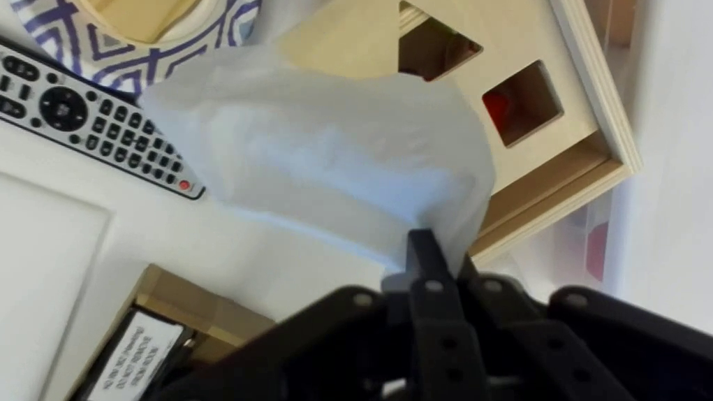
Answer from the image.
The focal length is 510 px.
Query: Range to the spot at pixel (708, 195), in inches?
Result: Roughly 13.1 inches
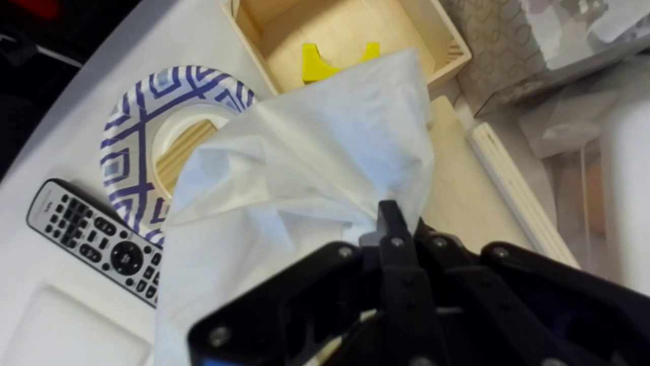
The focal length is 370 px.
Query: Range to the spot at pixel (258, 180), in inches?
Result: Roughly 6.7 inches
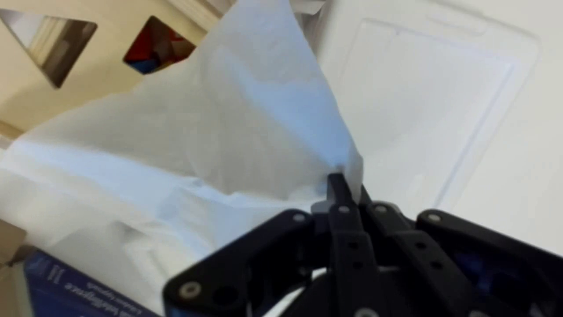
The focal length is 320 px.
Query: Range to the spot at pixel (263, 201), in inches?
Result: Roughly 6.6 inches
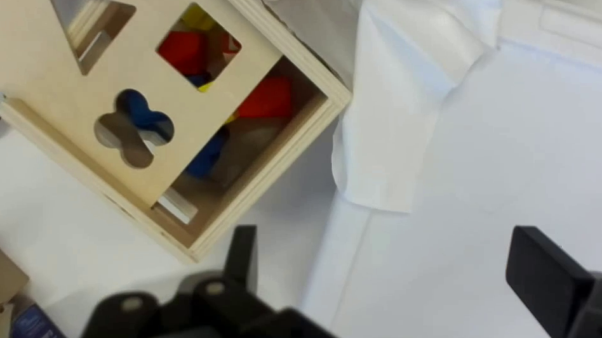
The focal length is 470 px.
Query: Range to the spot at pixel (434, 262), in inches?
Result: Roughly 11.9 inches
